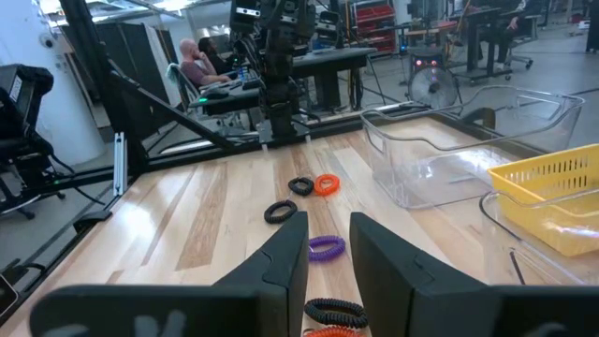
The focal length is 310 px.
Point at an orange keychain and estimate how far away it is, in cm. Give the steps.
Position in the image: (328, 178)
Edges: (314, 184), (339, 184)
Size in the image = 339 − 314 = 25 px
True size ≈ 4.0 cm
Depth = focal length × true size ÷ size in the image = 310 × 4.0 ÷ 25 = 49.6 cm
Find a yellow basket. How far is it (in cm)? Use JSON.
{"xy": [541, 178], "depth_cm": 36.7}
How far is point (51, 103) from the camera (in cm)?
302.0
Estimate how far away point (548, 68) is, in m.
3.76
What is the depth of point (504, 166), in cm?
35.7
